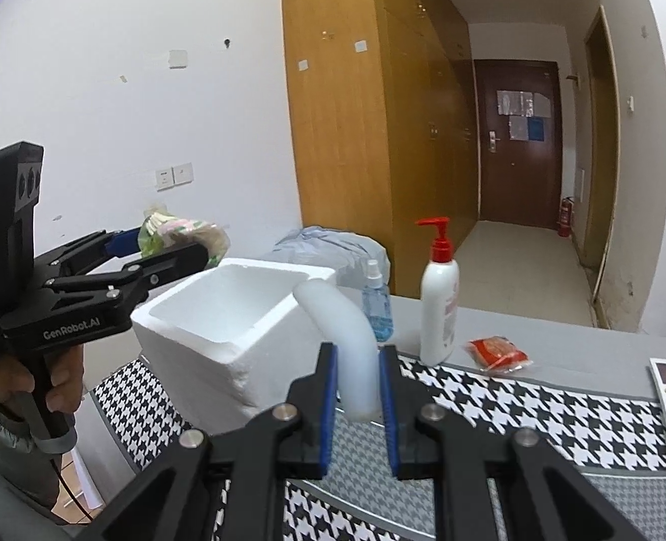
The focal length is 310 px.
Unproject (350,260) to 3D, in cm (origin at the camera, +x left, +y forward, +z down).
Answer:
(-7.9, 140.8, -4.7)

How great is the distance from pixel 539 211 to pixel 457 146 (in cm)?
151.9

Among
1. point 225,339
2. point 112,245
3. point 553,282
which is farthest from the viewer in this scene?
point 553,282

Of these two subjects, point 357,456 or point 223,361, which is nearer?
point 223,361

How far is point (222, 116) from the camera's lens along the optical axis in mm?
1250

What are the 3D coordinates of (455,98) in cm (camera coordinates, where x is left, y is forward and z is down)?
(-103.9, 224.0, -150.7)

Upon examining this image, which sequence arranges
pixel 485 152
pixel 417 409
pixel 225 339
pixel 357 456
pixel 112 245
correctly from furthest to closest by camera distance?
pixel 485 152, pixel 225 339, pixel 357 456, pixel 112 245, pixel 417 409

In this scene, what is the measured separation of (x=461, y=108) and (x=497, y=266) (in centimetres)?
153.0

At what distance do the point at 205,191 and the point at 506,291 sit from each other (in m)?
1.982

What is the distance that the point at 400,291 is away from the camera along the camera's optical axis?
1.704m

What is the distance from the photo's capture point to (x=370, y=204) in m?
1.529

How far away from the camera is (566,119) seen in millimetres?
2402

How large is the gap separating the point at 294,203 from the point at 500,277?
1610 millimetres

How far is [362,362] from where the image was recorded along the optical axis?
0.404ft

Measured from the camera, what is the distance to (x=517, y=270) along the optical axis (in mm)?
2197

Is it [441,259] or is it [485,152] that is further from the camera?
[485,152]

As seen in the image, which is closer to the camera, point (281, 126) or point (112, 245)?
point (112, 245)

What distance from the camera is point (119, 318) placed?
0.377 ft

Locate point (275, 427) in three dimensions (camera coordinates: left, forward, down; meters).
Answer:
(0.015, 0.070, 0.040)

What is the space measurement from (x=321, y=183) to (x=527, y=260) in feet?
6.377

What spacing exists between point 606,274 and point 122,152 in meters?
2.609

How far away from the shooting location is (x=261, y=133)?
1.455 m

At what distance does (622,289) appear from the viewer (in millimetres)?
1069
